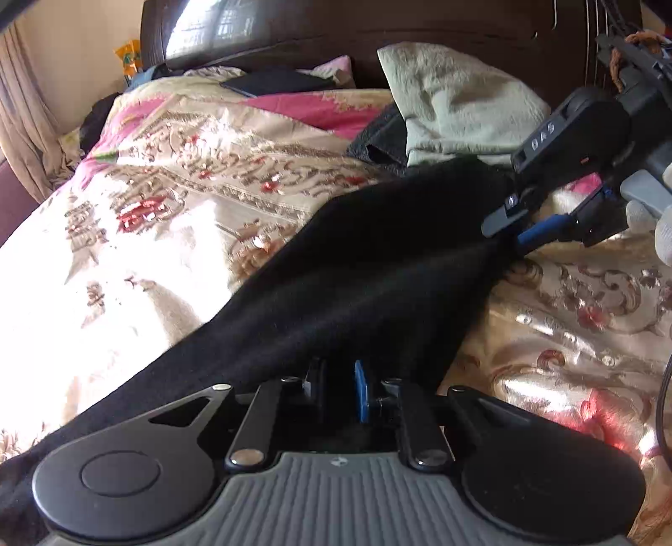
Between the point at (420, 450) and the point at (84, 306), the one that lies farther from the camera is the point at (84, 306).
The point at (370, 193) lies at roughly 22.3 cm from the camera.
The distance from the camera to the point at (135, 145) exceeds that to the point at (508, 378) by 32.2 cm.
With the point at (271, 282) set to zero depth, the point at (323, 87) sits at 31.2 cm.
